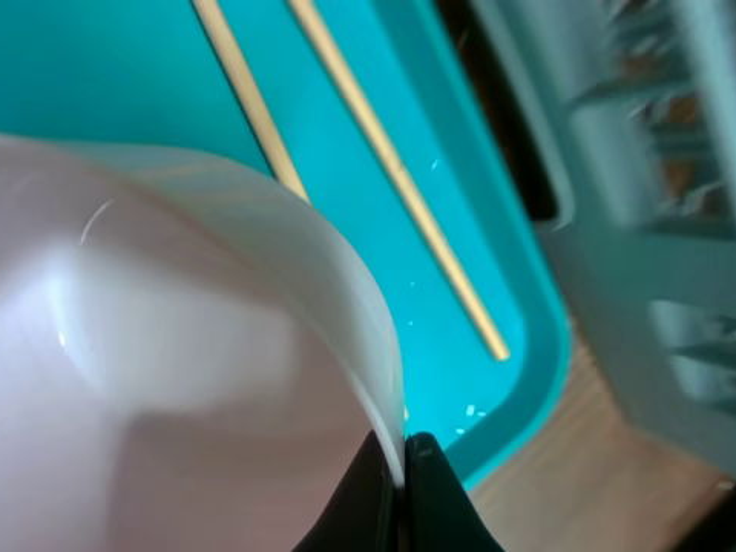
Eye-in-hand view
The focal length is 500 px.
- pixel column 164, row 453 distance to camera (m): 0.149
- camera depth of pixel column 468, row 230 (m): 0.223
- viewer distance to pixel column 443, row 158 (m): 0.212
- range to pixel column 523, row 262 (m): 0.225
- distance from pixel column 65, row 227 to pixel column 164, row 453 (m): 0.069
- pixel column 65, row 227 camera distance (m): 0.138
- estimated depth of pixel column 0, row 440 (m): 0.140
